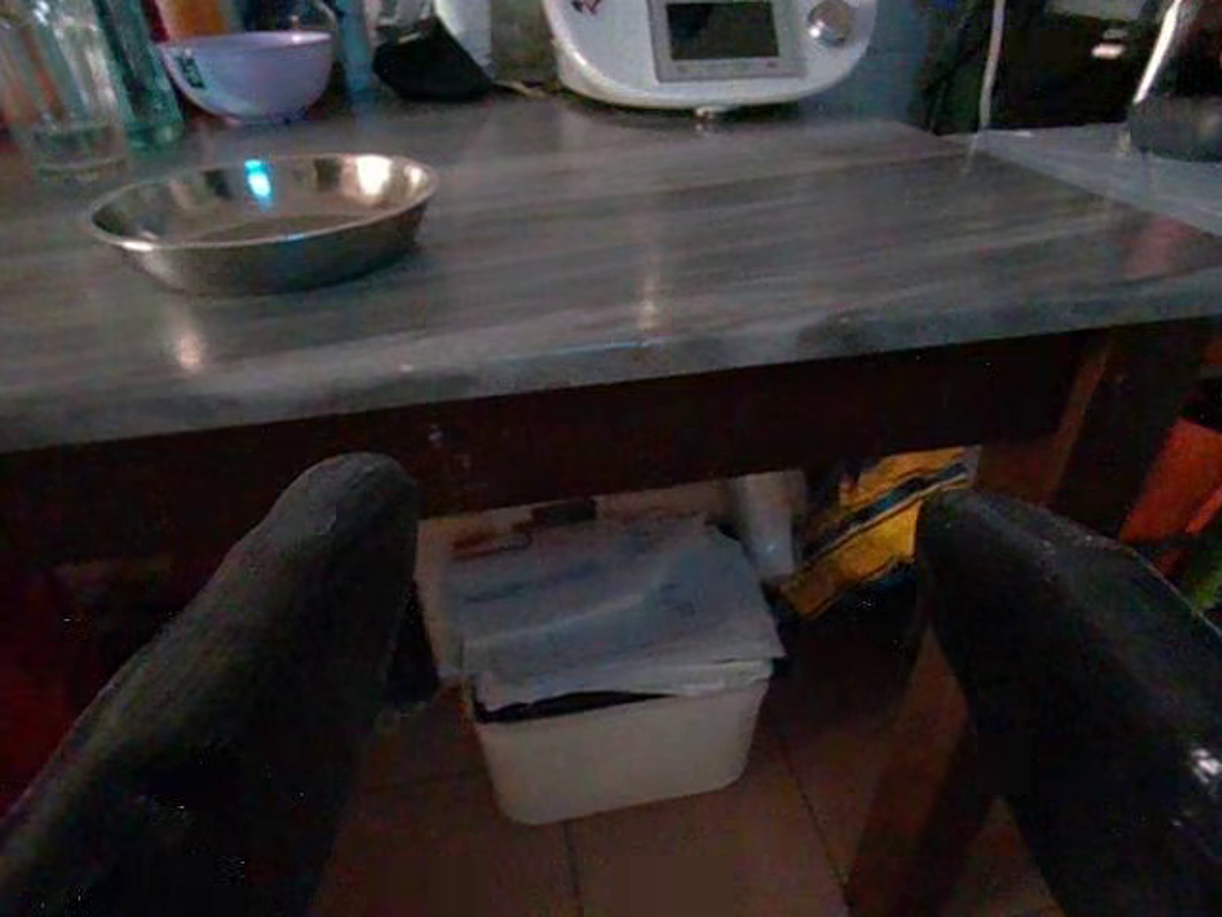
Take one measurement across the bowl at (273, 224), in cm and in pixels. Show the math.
Actual span ≈ 13.6 cm
Endpoints: (97, 237), (422, 214)
Span in the image = √((422 - 97)² + (237 - 214)²) = 326 px
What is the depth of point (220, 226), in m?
0.395
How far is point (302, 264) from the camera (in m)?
0.330
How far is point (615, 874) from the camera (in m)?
0.846
